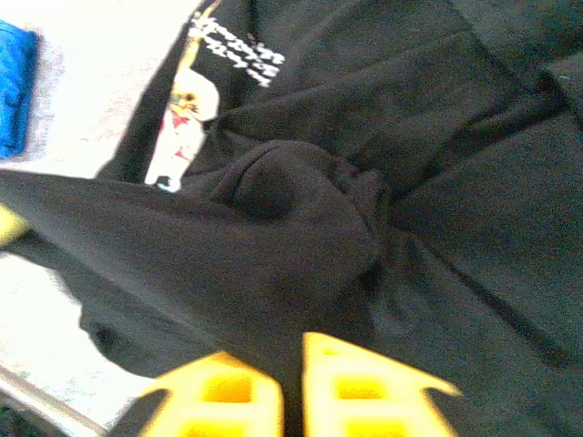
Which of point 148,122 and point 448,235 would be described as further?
point 148,122

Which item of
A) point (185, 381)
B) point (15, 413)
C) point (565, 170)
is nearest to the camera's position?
point (185, 381)

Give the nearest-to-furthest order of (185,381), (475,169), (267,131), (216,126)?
(185,381) < (475,169) < (267,131) < (216,126)

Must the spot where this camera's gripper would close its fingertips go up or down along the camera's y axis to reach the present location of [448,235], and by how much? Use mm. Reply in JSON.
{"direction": "up", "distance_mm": 25}

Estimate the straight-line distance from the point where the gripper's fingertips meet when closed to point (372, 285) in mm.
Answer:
102

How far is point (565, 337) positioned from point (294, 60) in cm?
19.1

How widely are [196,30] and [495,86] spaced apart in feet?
0.631

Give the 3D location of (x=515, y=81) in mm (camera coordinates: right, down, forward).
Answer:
(105, -64, 168)

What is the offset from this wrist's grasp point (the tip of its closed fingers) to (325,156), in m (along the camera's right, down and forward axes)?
(0.015, -0.066, 0.091)

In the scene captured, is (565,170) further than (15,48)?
No

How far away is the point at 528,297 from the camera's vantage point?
0.154 m

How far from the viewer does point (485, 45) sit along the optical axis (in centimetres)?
17.3

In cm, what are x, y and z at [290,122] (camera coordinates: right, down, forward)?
(-0.3, -5.3, 20.5)

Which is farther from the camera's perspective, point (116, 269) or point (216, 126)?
point (216, 126)

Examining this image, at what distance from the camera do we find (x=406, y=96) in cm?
18.2

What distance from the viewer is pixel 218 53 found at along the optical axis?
0.238 meters

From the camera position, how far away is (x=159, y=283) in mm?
82

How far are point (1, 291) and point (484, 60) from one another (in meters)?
0.584

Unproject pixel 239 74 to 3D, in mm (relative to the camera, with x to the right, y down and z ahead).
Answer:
(-38, -97, 243)

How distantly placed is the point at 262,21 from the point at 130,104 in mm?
185

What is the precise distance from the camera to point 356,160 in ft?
0.631

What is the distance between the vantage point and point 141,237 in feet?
0.294

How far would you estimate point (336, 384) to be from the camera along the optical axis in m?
0.068

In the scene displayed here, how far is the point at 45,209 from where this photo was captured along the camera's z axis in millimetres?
88

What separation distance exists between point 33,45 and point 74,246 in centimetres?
49.5

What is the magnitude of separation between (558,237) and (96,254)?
0.567ft

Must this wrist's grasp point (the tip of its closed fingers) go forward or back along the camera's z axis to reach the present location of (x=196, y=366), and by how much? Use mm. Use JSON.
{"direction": "back", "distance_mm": 21}
